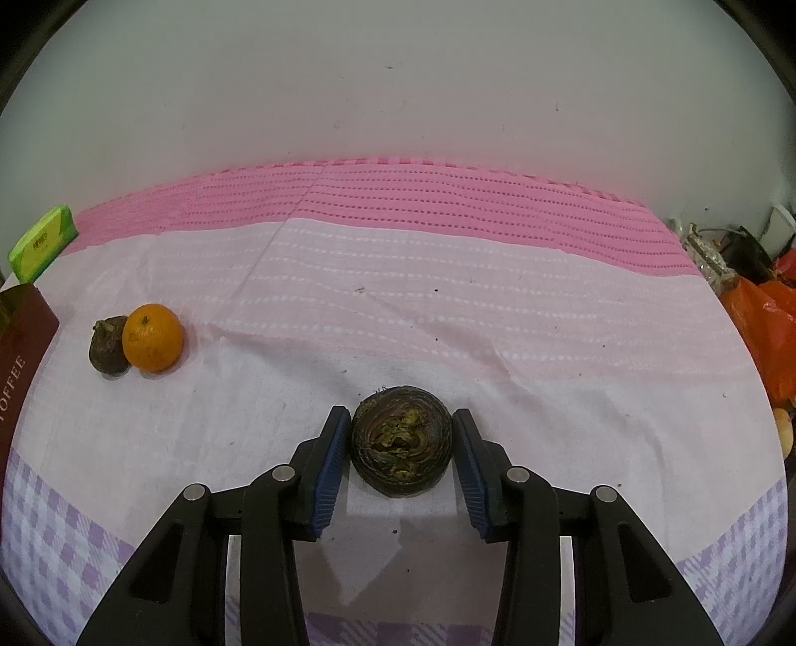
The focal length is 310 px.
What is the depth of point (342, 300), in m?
0.17
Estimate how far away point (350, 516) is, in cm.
10.0
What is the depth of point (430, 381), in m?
0.14
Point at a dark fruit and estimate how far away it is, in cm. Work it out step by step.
Location: (402, 434)
Edges: (349, 446), (452, 435)
Apparent span = √((452 - 349)² + (446 - 435)²) = 104 px
Actual span ≈ 3.6 cm
Depth = focal length · actual span / apparent span = 310 · 3.6 / 104 = 10.7 cm
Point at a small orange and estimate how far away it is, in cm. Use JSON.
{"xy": [153, 333], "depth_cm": 11.9}
